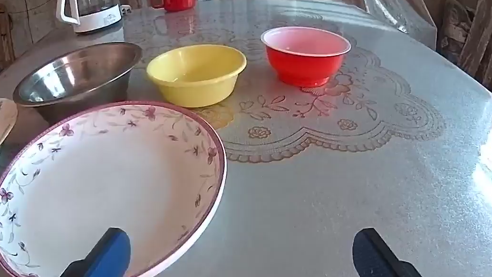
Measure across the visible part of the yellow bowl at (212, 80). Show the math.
Physical size: about 9.5 cm
Edges: (152, 81), (241, 71)
Size in the image = sqrt((241 - 152)^2 + (81 - 71)^2) = 90 px
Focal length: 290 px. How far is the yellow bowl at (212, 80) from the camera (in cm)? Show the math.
Depth = focal length * physical size / size in the image = 290 * 9.5 / 90 = 30.6 cm
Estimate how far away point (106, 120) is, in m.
0.28
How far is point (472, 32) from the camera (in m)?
1.66
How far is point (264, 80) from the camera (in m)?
0.37
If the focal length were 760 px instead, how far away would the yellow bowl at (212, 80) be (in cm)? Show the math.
Depth = focal length * physical size / size in the image = 760 * 9.5 / 90 = 80.2 cm
